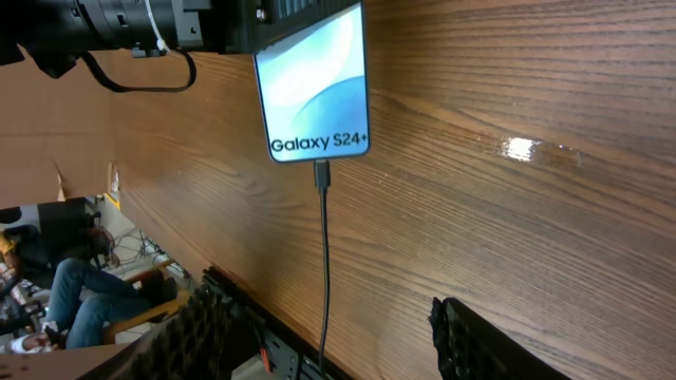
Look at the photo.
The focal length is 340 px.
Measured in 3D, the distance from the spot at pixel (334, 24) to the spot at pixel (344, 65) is 1.0 inches.
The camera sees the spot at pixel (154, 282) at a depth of 87.7 inches.
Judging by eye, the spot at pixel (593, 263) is 10.5 inches from the camera.
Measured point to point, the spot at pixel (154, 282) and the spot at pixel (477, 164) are 94.8 inches apart.
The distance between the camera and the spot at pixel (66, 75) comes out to 28.8 inches.
